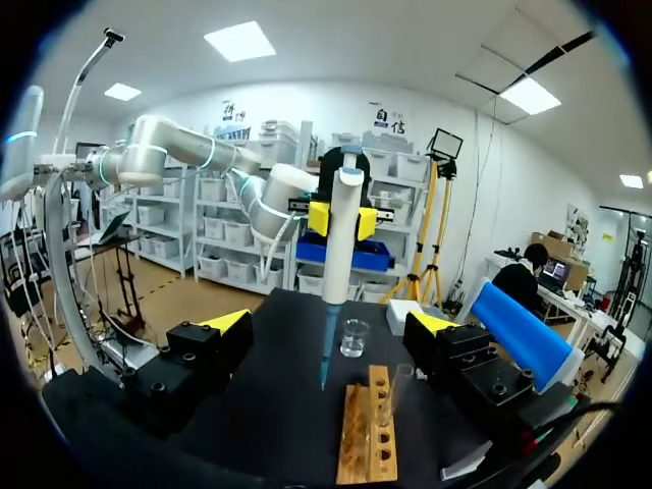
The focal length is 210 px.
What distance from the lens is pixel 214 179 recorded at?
1950 mm

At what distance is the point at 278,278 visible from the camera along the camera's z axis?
207.9 cm

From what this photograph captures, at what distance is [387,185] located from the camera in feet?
6.96

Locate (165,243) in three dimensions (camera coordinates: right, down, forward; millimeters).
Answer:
(-2206, 81, 2260)

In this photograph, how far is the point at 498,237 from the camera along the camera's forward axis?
7.376ft

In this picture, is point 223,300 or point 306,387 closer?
point 306,387

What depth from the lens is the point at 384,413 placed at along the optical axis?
0.707ft

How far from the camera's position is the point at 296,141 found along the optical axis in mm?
2106

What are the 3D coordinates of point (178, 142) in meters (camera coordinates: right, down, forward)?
(-0.410, -0.259, 0.432)

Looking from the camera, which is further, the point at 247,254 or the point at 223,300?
the point at 247,254

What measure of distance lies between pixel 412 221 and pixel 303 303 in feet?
5.94

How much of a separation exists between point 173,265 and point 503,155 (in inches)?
182.40

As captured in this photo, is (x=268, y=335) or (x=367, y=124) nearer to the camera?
(x=268, y=335)

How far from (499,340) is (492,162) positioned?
285.9 cm

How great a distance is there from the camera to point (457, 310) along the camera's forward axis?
2249mm

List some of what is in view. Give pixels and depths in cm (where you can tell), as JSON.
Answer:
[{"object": "rack", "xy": [368, 438]}, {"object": "pipette", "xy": [341, 245], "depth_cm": 18.8}, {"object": "tube", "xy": [396, 392], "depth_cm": 20.1}]

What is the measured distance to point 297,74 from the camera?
82.23 inches

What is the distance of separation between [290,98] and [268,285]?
7.296 feet
